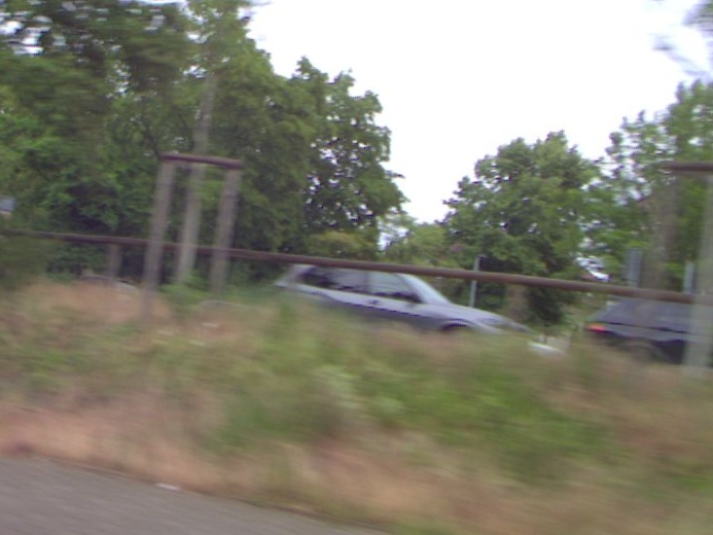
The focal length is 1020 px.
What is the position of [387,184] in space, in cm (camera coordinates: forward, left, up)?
(4318, -108, 326)

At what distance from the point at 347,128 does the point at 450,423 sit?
112 ft

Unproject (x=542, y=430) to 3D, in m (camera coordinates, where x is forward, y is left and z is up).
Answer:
(8.77, -1.44, -1.27)

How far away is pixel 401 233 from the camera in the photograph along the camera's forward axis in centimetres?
4063

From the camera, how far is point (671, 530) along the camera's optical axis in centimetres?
773

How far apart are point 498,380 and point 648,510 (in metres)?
2.08

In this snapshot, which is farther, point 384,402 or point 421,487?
point 384,402

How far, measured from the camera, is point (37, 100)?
1133 cm

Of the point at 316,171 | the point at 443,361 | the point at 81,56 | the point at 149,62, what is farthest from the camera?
the point at 316,171

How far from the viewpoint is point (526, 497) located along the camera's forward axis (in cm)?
822

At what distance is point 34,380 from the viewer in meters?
9.43

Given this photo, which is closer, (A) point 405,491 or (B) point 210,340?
(A) point 405,491

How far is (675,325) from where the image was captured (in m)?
16.8

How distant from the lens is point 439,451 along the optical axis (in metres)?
8.72

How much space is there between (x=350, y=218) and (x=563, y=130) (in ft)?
64.1

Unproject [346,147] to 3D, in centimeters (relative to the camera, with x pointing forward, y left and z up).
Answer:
(4612, 60, 509)

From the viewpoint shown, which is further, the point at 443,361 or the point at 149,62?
the point at 149,62

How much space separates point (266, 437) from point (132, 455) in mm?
1128

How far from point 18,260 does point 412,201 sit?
31.9 meters

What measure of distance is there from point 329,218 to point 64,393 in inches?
1515

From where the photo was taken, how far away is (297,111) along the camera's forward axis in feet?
117

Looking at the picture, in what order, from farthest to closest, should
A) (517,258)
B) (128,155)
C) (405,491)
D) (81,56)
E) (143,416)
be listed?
(517,258)
(128,155)
(81,56)
(143,416)
(405,491)

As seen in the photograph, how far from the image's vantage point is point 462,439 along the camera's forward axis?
9083mm
